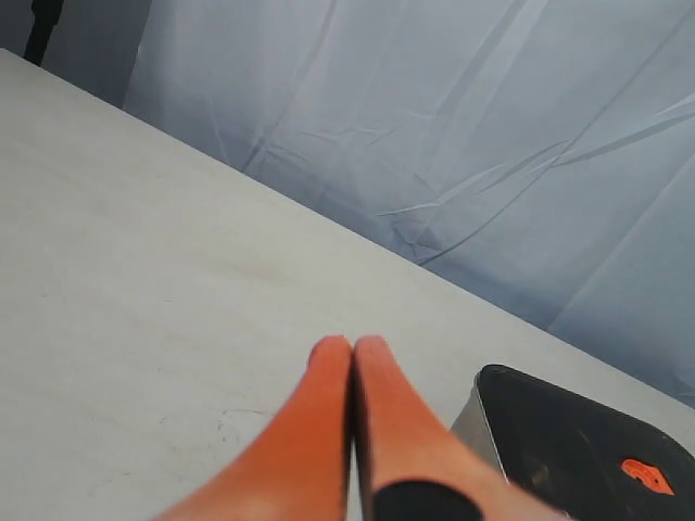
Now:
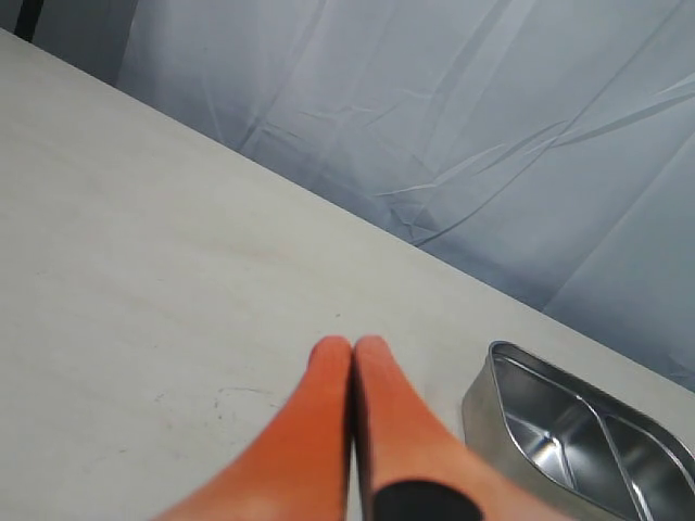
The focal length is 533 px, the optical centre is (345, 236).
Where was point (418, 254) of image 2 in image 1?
[421, 273]
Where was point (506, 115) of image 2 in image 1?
[507, 135]
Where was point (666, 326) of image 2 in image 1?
[671, 345]
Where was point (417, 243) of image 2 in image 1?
[420, 262]
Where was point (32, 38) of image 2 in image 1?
[40, 63]
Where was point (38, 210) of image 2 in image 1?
[45, 231]
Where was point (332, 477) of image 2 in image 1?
on the gripper
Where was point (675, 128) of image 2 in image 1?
[676, 147]
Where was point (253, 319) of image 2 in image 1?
[257, 340]
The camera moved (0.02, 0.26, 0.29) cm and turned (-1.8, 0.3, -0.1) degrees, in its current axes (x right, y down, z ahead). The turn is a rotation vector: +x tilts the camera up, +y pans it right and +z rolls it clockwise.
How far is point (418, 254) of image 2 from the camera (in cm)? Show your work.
Match in image 1: (421, 273)
Lens distortion: small
With the camera's turn undone = (421, 273) rotated by (1.8, -0.3, 0.1) degrees = (418, 256)
Shift in y = 256 − 254 = 2 px, too small to triangulate
Depth ≈ 69.8 cm
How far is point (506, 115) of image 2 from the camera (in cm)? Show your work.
Match in image 1: (507, 135)
Lens distortion: small
With the camera's turn undone = (507, 135) rotated by (1.8, -0.3, 0.1) degrees = (505, 118)
Shift in y = 118 − 115 = 3 px, too small to triangulate
Depth ≈ 68.5 cm
